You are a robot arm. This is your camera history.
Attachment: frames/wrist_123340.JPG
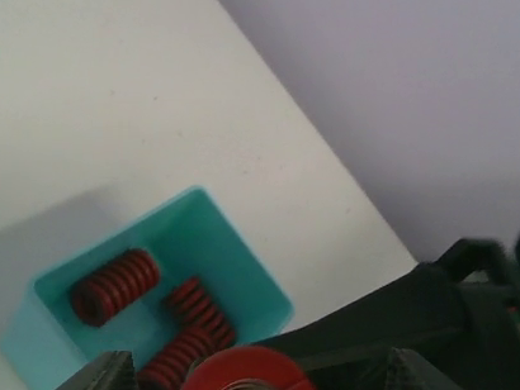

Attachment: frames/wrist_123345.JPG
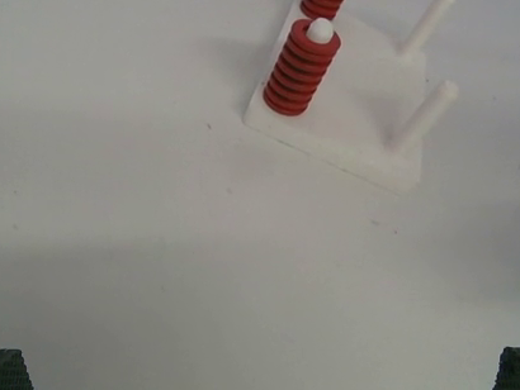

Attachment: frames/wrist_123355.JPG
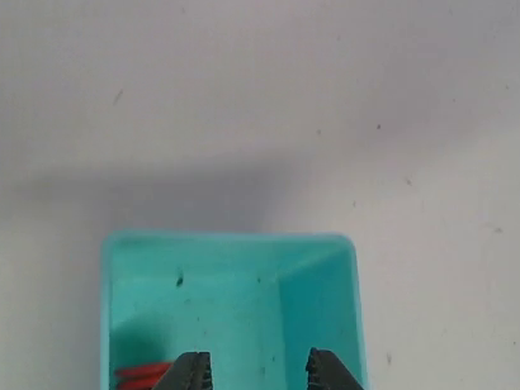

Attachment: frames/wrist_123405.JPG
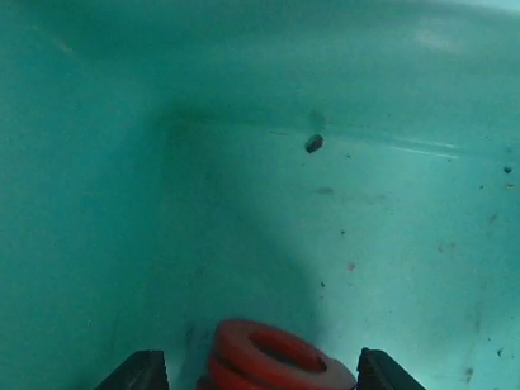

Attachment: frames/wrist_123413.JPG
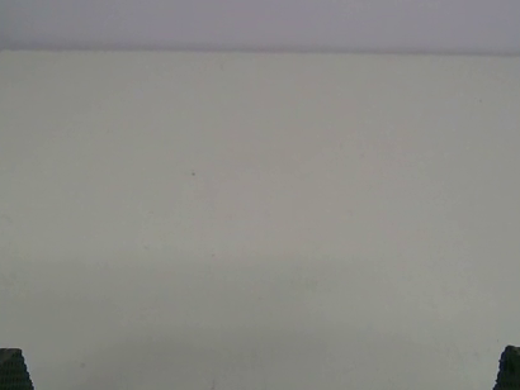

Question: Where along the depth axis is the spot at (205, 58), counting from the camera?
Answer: roughly 0.453 meters

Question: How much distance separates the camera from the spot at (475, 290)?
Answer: roughly 0.239 meters

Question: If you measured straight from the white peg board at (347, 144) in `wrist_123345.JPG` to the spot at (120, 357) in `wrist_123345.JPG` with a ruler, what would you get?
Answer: roughly 0.186 meters

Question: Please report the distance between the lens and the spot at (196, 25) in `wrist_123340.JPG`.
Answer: roughly 0.593 meters

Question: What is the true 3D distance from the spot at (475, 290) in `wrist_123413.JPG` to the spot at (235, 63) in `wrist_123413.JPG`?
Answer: roughly 0.290 meters

